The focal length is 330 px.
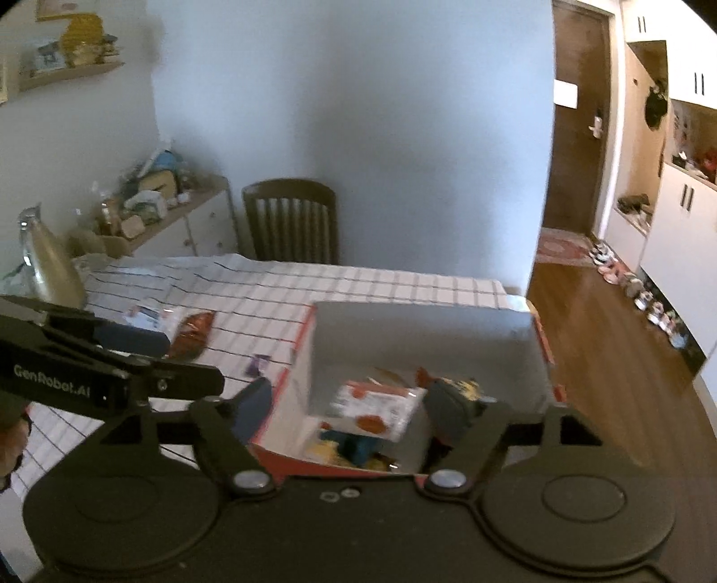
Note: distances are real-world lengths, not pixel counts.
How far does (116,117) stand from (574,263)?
9.562 ft

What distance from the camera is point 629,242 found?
1.85 metres

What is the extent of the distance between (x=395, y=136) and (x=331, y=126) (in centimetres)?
23.7

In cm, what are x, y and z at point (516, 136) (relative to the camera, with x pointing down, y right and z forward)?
(-58.7, 56.8, 94.8)

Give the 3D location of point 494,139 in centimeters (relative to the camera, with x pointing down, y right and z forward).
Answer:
(-57.5, 49.5, 97.9)

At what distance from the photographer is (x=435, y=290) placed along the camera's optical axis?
0.60 m

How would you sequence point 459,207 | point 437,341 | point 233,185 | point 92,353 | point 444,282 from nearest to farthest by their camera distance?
1. point 92,353
2. point 437,341
3. point 444,282
4. point 459,207
5. point 233,185

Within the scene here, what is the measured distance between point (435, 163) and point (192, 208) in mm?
902

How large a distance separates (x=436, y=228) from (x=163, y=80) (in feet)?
4.45

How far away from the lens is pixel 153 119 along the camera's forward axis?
1142 mm

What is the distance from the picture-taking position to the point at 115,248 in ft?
2.67

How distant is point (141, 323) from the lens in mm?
526

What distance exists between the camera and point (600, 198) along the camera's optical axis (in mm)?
2172

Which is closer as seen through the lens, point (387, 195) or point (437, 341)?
point (437, 341)

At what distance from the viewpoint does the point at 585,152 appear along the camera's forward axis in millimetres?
2061

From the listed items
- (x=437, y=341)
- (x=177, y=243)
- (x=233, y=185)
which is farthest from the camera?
(x=233, y=185)

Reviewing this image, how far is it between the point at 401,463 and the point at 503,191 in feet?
3.52

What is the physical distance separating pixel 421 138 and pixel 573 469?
1186 mm

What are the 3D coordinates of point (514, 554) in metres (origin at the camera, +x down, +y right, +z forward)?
(0.037, 0.024, 0.035)

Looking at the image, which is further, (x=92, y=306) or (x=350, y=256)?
(x=350, y=256)

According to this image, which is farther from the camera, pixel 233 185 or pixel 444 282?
pixel 233 185

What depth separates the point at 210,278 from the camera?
2.236 feet

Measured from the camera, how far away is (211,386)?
0.16 meters
